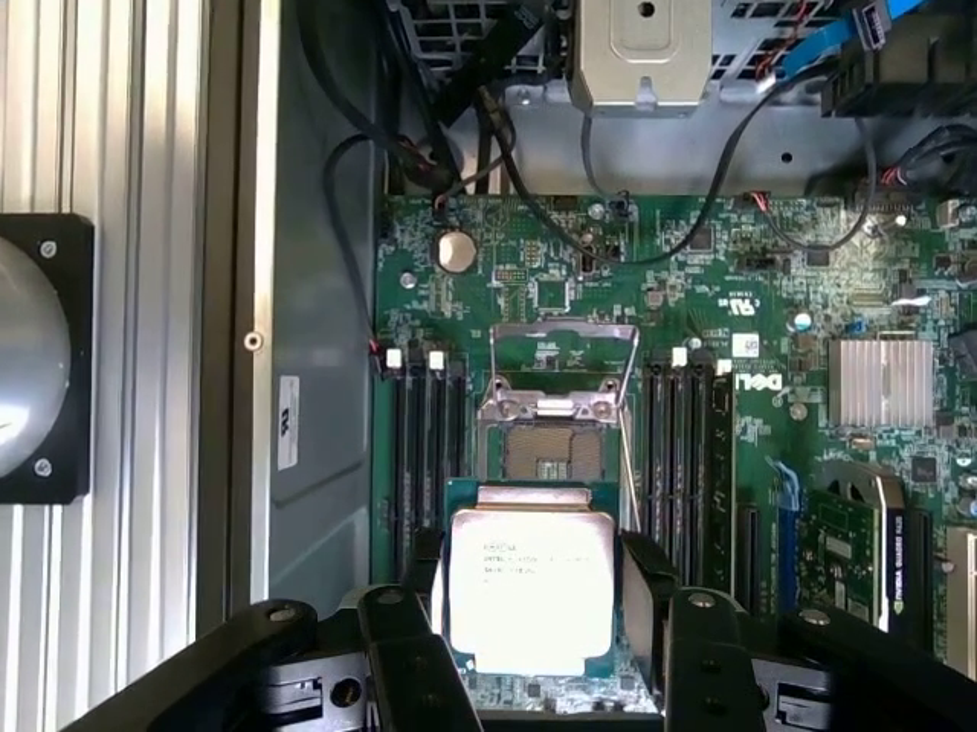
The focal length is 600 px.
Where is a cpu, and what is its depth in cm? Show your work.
Pixel: (527, 587)
Edges: (526, 485), (526, 676)
Apparent span = 676 − 485 = 191 px
Real span ≈ 4.4 cm
Depth = focal length × real span ÷ apparent span = 600 × 4.4 ÷ 191 = 13.8 cm
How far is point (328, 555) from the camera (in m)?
0.255
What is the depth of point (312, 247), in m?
0.217
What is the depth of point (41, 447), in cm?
32.8
